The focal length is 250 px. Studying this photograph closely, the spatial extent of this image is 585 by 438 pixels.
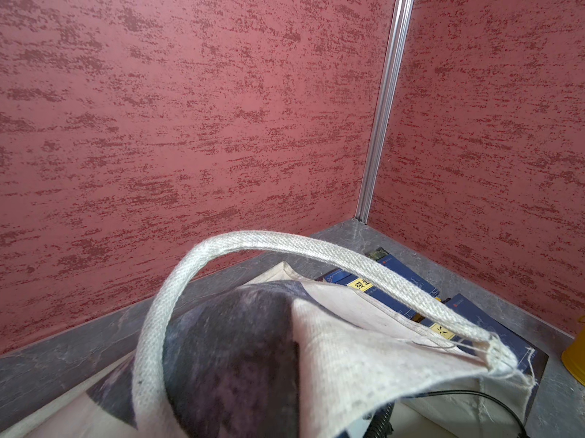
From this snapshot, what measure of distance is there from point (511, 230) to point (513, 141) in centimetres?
20.3

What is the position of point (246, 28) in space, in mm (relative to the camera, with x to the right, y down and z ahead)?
(-80, -318, 438)

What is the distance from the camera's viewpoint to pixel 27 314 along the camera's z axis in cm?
41.4

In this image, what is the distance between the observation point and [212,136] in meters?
0.48

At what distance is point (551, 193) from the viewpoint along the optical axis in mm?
519

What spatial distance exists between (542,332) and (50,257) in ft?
3.00

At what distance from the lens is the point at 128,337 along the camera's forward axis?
0.43 meters

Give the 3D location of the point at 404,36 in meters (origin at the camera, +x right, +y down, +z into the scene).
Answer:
(0.315, -0.480, 0.674)

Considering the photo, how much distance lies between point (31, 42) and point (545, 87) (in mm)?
861

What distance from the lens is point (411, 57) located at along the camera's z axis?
26.67 inches

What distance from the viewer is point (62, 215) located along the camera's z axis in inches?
15.27

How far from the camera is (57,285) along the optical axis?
42.2 centimetres

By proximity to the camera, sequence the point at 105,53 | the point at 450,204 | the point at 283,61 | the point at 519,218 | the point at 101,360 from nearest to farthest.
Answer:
the point at 105,53, the point at 101,360, the point at 283,61, the point at 519,218, the point at 450,204

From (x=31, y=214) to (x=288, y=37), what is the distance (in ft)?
1.69

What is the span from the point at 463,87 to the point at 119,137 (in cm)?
75.3

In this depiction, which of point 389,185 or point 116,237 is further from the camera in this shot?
point 389,185

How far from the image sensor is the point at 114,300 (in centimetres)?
48.9

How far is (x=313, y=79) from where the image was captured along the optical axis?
57.0 centimetres

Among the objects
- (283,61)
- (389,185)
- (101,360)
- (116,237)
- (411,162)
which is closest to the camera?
(101,360)

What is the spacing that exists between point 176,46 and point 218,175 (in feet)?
0.69

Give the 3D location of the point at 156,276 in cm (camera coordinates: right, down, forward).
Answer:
(-28.1, 11.2, 52.2)

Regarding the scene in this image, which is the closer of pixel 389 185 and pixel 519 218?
pixel 519 218

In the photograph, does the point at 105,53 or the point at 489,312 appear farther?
the point at 489,312
